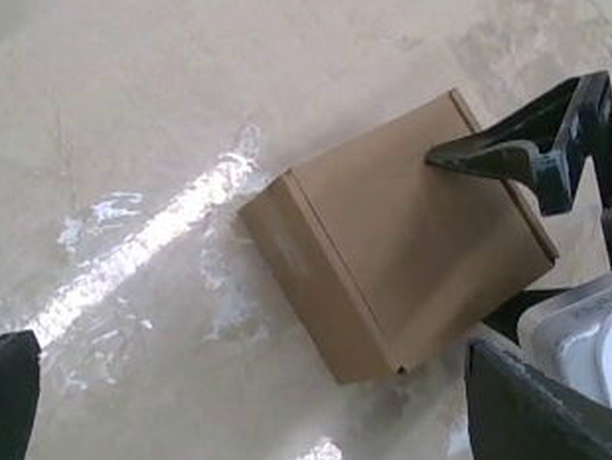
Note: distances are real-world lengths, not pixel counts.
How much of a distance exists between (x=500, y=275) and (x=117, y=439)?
0.629 ft

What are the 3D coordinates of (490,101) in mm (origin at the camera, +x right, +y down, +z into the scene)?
(114, -79, 476)

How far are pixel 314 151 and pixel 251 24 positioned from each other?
7.9 cm

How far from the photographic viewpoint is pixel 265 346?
377 mm

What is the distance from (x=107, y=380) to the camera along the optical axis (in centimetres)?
34.4

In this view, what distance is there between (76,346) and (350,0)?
0.836 ft

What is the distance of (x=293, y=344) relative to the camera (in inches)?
15.06

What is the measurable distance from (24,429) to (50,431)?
0.672 ft

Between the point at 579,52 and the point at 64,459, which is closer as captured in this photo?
the point at 64,459

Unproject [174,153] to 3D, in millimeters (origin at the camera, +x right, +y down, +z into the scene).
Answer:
(-66, -39, 387)

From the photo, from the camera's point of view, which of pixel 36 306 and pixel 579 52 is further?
pixel 579 52

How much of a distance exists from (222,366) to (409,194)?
120 millimetres

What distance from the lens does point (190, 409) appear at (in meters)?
0.355

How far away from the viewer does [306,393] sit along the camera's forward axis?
1.241ft

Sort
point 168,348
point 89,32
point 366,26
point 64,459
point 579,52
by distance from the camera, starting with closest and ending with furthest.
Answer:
point 64,459 → point 168,348 → point 89,32 → point 366,26 → point 579,52

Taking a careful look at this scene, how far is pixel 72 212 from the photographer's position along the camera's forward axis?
35.9 centimetres

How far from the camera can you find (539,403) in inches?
4.21

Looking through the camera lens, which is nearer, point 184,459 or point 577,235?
point 184,459

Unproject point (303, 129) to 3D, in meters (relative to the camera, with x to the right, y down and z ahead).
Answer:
(-0.002, -0.055, 0.420)

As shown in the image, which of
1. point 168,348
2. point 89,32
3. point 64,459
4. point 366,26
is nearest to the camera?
point 64,459

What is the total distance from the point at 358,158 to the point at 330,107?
85 millimetres

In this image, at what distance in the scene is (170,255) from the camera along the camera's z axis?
1.219 ft

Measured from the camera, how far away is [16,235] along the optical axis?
0.346 m
